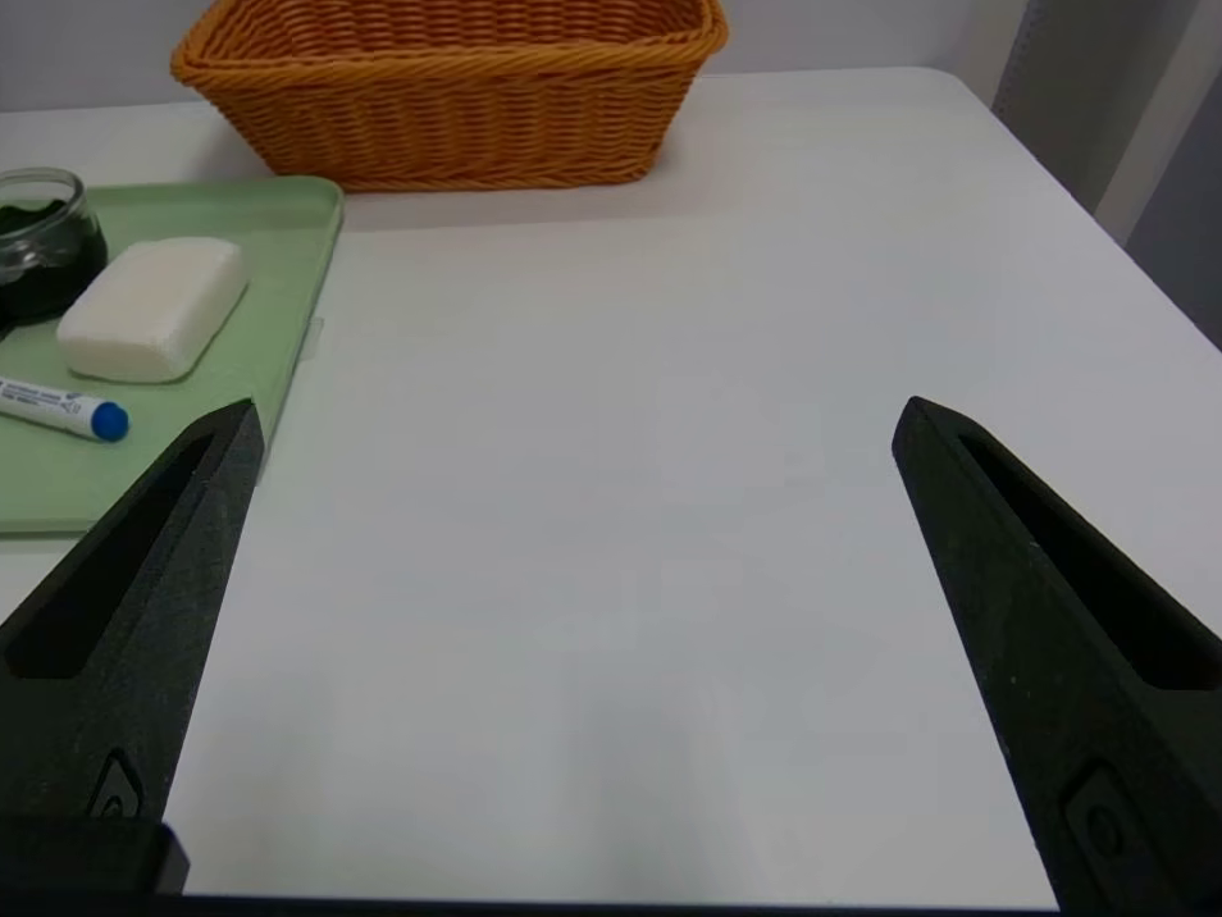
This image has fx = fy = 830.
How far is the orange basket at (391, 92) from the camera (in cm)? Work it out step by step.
Actual size ≈ 25.5 cm
Opposite edges: (200, 92), (685, 92)
Size in pixels = 685 − 200 = 485 px
Distance from the camera = focal length × actual size ÷ size in pixels = 830 × 25.5 ÷ 485 = 43.6 cm
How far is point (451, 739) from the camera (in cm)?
24.9
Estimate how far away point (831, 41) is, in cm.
58.5
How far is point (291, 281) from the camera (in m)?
0.430
